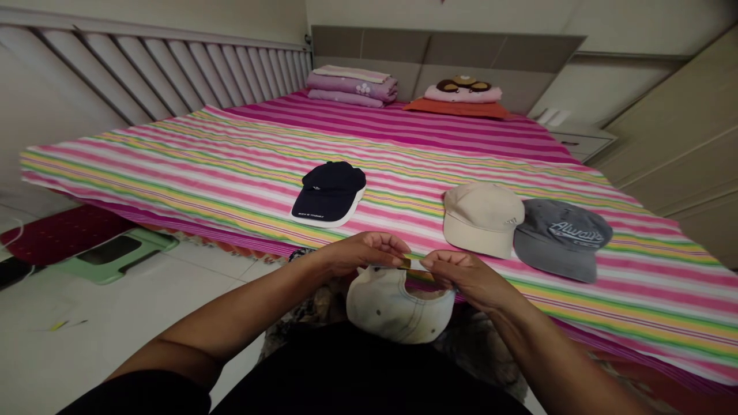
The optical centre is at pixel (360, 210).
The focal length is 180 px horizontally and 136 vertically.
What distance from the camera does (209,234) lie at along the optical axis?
66.7cm

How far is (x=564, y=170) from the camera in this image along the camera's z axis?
2.408 ft

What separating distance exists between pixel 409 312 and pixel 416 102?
1665 millimetres

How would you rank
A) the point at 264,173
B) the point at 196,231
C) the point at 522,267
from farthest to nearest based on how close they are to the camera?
the point at 196,231 > the point at 264,173 > the point at 522,267

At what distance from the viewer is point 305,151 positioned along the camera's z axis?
74.4 cm

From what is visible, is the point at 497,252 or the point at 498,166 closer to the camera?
the point at 497,252

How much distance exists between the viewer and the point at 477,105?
126.4cm

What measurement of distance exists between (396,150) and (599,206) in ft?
2.37

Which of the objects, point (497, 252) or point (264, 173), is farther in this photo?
point (264, 173)

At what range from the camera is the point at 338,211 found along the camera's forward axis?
17.86 inches

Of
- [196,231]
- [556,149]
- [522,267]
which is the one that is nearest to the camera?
[522,267]

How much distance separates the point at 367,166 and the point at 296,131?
1.703 feet

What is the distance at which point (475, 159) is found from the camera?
77.0cm

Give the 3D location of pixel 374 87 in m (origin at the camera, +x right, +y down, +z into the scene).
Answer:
(0.104, -1.186, 1.321)

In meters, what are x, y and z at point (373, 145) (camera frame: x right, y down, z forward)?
(0.061, -0.393, 0.835)

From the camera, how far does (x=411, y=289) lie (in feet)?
1.34

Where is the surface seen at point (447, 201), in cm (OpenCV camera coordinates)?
(24.3, -2.9, 50.7)

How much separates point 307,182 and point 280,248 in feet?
1.04

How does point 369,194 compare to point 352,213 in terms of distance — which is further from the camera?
point 369,194

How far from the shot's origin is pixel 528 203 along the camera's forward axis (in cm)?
46.5

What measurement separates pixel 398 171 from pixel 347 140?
38.8 centimetres

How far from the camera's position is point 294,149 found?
750 mm

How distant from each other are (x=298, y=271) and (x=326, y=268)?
0.113 ft
